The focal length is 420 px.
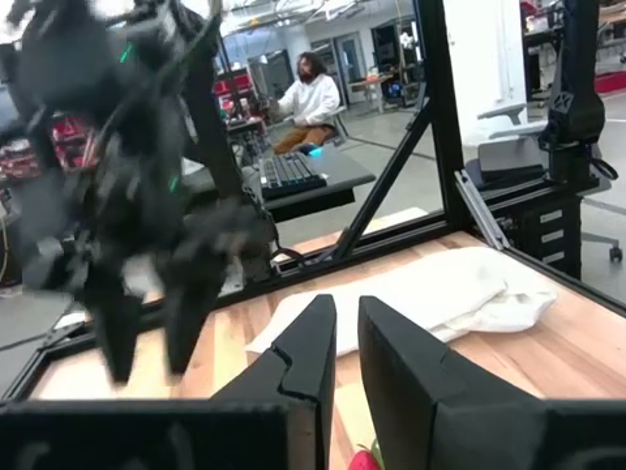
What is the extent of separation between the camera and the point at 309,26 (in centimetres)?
442.0

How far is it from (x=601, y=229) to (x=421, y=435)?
8.961 ft

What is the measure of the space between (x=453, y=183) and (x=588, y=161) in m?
0.281

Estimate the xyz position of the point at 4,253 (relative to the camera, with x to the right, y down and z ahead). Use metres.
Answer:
(-2.502, 0.154, 3.358)

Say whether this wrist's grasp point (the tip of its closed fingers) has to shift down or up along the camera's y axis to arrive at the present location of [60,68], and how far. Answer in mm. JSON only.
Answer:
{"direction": "up", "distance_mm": 115}

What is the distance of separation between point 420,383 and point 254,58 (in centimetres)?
475.4

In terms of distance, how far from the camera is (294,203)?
100.1 cm

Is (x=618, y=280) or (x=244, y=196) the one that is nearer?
(x=244, y=196)

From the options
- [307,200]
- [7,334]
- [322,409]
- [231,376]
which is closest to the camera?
[322,409]

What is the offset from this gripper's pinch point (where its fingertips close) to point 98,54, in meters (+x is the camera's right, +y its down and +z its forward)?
(-0.132, -0.123, 0.130)

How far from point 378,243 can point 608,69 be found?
5329 mm

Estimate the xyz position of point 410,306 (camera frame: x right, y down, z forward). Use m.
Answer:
(0.122, 0.090, 0.535)

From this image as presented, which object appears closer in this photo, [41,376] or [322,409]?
[322,409]

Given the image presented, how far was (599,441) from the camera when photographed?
0.036m

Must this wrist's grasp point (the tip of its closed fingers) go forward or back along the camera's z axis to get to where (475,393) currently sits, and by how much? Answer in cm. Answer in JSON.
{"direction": "back", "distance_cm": 5.0}

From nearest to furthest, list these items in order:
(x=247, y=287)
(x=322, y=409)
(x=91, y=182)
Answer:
(x=322, y=409) → (x=91, y=182) → (x=247, y=287)

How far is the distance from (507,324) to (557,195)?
0.430 meters

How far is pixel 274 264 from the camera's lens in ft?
2.456

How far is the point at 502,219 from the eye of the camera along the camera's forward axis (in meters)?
0.782

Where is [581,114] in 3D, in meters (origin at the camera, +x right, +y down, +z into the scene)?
(0.469, -0.211, 0.740)

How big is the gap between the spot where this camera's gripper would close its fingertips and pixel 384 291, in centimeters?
47.9

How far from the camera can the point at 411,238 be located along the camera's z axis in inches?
29.31

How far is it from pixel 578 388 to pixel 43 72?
1.569 ft

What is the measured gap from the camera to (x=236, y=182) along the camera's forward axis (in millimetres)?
615

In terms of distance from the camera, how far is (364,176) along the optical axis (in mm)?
1001

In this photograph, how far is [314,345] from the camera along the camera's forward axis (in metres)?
0.075

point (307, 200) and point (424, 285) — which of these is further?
point (307, 200)
